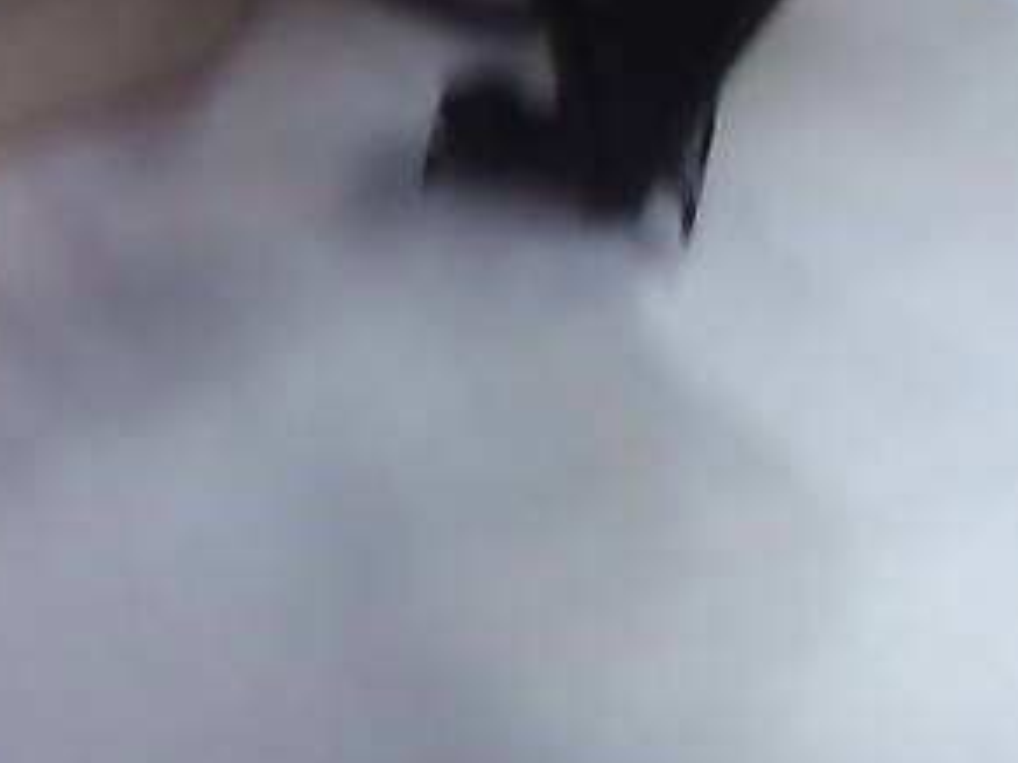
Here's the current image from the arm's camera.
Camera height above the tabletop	8.0 in
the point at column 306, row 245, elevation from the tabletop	0.0 in
